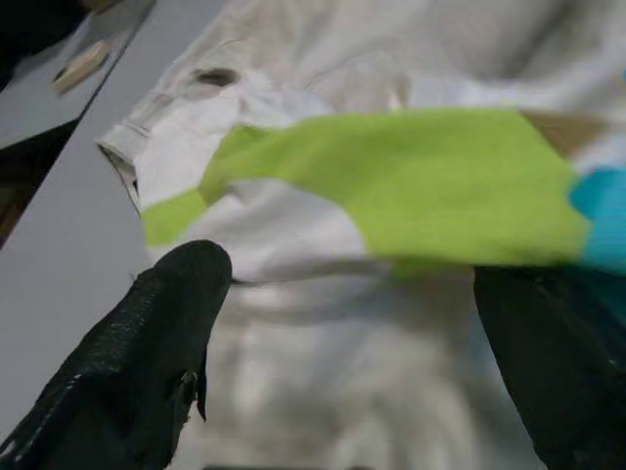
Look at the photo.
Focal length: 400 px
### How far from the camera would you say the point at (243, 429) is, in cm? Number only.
17.4

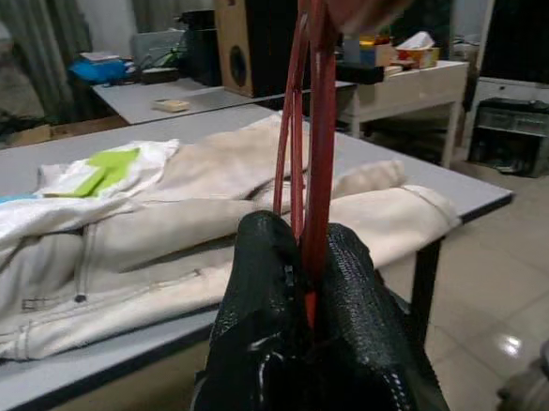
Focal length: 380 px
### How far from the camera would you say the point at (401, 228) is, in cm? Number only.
39.2

